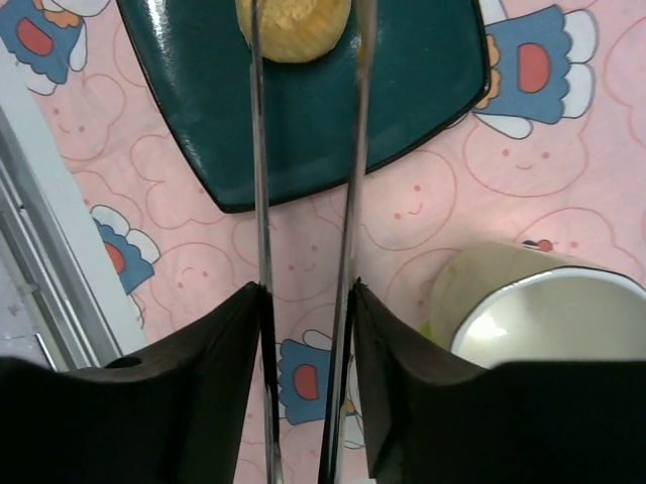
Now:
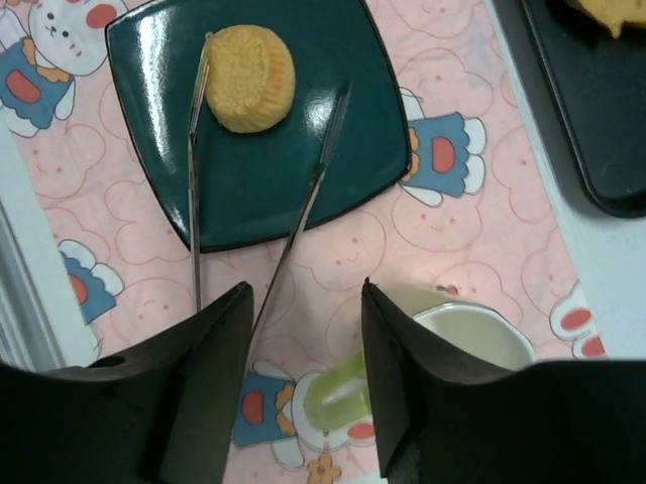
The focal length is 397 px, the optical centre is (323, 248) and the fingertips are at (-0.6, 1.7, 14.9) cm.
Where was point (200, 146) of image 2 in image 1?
[228, 86]
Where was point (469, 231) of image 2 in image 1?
[570, 168]
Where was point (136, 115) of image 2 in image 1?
[149, 55]
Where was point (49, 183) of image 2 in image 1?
[74, 144]
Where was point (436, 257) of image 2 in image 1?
[523, 204]
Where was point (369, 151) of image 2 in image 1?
[434, 72]
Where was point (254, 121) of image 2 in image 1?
[298, 43]
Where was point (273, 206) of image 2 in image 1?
[315, 152]
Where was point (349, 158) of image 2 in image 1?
[408, 84]
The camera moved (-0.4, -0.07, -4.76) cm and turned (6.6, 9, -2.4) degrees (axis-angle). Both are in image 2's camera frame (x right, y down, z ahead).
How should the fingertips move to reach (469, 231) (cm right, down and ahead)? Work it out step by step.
In image 1: (570, 168)
Lens distortion: small
With the camera's turn undone = (570, 168) rotated by (-6.6, -9, 2.4) degrees = (490, 227)
Disparity in x = 490 - 469 = 21 px
Pixels from centre = 490 - 323 = 167 px
Depth = (focal length * move right - pixels from centre * move ahead) / disparity = (397 * (-0.4) - 167 * (-4.76)) / 21 = (-158.8 - (-794.92)) / 21 = 636.12 / 21 = 30.3 cm
Right of the camera ≈ 11.3 cm
Down from the camera ≈ -1.3 cm
Offset = (right, down, depth) - fingertips = (11.3, -1.3, 30.3) - (-0.6, 1.7, 14.9) = (11.9, -3.0, 15.4) cm
Between the fingers? no
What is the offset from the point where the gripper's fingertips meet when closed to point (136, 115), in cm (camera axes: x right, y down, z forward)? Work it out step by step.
In image 1: (149, 55)
Lens distortion: small
With the camera's turn undone = (149, 55) rotated by (-6.6, -9, 2.4) degrees = (88, 87)
Disparity in x = 88 - 136 = -48 px
Pixels from centre = 88 - 323 = -235 px
Depth = (focal length * move right - pixels from centre * move ahead) / disparity = (397 * (-0.4) - (-235) * (-4.76)) / (-48) = (-158.8 - 1118.6) / (-48) = -1277.4 / (-48) = 26.6 cm
Right of the camera = (x - centre x) * depth / focal length = (136 - 323) * 26.6 / 397 = -12.5 cm
Down from the camera = (y - centre y) * depth / focal length = (115 - 248) * 26.6 / 397 = -8.9 cm
Offset = (right, down, depth) - fingertips = (-12.5, -8.9, 26.6) - (-0.6, 1.7, 14.9) = (-11.9, -10.6, 11.7) cm
Between the fingers? no
